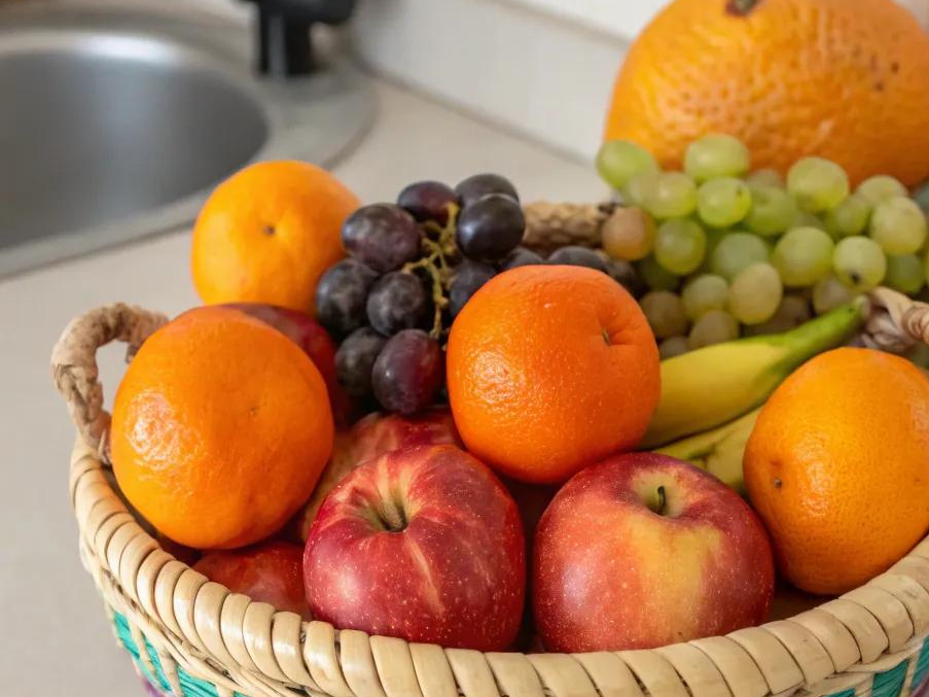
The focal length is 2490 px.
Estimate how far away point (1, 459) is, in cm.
110.9
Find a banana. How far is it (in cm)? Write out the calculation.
Pixel: (740, 373)
Opposite edges: (643, 438), (866, 307)
Apparent size = sqrt((866 - 643)^2 + (438 - 307)^2) = 259 px
Physical size ≈ 9.5 cm
Depth = focal length * physical size / apparent size = 2490 * 9.5 / 259 = 91.3 cm
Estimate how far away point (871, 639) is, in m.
0.776
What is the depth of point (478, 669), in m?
0.745
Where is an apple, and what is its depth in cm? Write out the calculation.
Pixel: (646, 558)
Opposite edges: (533, 564), (770, 549)
Apparent size = sqrt((770 - 533)^2 + (564 - 549)^2) = 237 px
Physical size ≈ 7.6 cm
Depth = focal length * physical size / apparent size = 2490 * 7.6 / 237 = 79.8 cm
